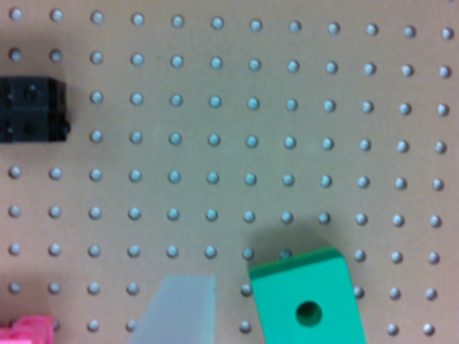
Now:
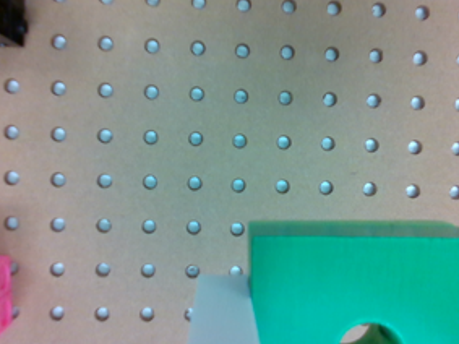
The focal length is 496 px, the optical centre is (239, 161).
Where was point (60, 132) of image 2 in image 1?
[96, 211]
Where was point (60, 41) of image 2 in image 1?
[97, 135]
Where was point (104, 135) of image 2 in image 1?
[133, 213]
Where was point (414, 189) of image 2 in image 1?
[398, 255]
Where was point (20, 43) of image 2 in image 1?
[63, 139]
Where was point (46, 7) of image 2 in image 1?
[85, 107]
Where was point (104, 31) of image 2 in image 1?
[135, 127]
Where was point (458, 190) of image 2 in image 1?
[435, 256]
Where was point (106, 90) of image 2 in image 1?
[136, 175]
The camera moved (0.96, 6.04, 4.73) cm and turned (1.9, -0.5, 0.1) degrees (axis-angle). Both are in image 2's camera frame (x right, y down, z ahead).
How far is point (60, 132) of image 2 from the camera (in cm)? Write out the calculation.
Same point in image 1: (96, 211)
Lens distortion: small
Corrected for the turn = (96, 211) rotated by (-1.9, 0.5, -0.1) degrees = (100, 228)
Disparity in y = 228 - 132 = 96 px
Pixels from centre = 228 - 161 = 67 px
Depth = (focal length × move down - pixels from centre × move ahead) / disparity = (496 × 6.04 - 67 × 4.73) / 96 = (2995.84 - 316.91) / 96 = 2678.93 / 96 = 27.9 cm
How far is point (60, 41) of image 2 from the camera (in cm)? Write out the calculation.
Same point in image 1: (97, 135)
Lens distortion: small
Corrected for the turn = (97, 135) rotated by (-1.9, 0.5, -0.1) degrees = (102, 152)
Disparity in y = 152 - 41 = 111 px
Pixels from centre = 152 - 161 = -9 px
Depth = (focal length × move down - pixels from centre × move ahead) / disparity = (496 × 6.04 - (-9) × 4.73) / 111 = (2995.84 - (-42.57)) / 111 = 3038.41 / 111 = 27.4 cm
